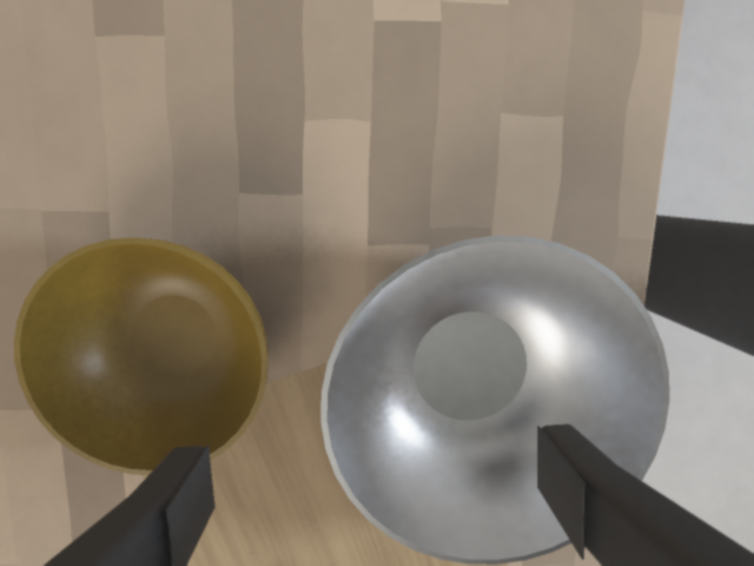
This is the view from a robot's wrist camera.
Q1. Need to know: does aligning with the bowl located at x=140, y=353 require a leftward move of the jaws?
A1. yes

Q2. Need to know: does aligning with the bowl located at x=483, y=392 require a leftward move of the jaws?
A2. no

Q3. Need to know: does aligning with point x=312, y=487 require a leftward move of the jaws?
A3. yes

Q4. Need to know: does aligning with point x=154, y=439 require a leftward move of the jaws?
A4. yes

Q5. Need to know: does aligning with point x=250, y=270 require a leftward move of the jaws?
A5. yes

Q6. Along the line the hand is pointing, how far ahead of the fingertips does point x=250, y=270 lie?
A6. 169 millimetres

